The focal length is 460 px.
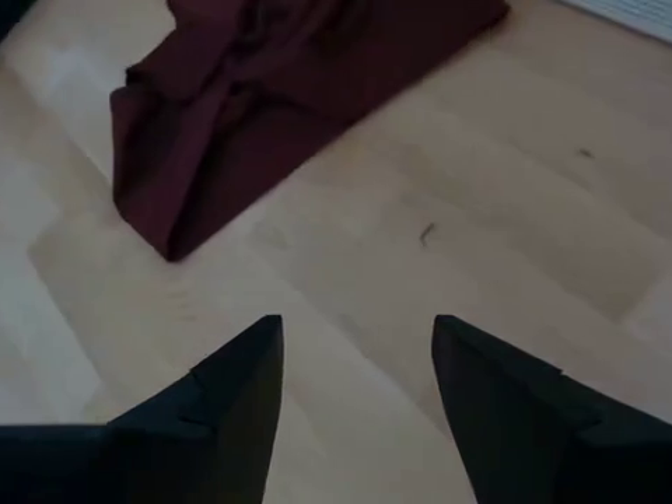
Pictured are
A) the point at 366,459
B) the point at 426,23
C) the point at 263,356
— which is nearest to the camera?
the point at 263,356

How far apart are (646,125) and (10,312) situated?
0.416 metres

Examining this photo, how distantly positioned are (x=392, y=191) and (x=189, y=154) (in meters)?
0.133

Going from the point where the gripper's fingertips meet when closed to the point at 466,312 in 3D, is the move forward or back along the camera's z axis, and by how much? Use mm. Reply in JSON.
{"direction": "forward", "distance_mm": 111}

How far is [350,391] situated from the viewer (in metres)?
0.228

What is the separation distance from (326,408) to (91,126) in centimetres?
28.7

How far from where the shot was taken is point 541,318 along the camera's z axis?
0.685 feet

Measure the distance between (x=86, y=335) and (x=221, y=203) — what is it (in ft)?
0.424

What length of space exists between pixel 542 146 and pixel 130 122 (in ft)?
0.834

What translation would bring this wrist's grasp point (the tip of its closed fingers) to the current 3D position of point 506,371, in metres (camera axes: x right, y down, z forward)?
(0.022, 0.000, -0.034)

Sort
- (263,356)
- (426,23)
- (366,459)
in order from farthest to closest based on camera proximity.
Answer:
(426,23) → (366,459) → (263,356)

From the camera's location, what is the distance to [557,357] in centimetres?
20.2

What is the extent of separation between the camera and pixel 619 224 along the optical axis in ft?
0.685

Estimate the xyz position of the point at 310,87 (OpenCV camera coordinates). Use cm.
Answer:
(-1.6, -9.7, 26.8)

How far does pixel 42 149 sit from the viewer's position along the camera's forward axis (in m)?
0.365

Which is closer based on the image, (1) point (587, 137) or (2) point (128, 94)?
(1) point (587, 137)

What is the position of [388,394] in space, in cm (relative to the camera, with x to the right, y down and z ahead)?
(2.5, 6.9, 22.1)

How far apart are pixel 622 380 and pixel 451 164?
126 mm

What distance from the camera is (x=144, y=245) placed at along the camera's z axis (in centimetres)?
29.8

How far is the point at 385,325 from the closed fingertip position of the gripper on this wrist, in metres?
0.125

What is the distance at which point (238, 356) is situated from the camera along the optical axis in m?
0.079

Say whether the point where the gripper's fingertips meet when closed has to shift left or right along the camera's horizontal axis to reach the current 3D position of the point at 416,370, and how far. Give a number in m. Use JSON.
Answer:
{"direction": "right", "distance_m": 0.033}

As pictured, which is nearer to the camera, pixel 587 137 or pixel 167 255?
pixel 587 137

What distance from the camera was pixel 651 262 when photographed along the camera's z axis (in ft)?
0.659

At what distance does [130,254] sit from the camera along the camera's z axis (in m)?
0.301

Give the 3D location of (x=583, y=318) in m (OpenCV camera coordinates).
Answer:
(0.108, 0.029, 0.203)
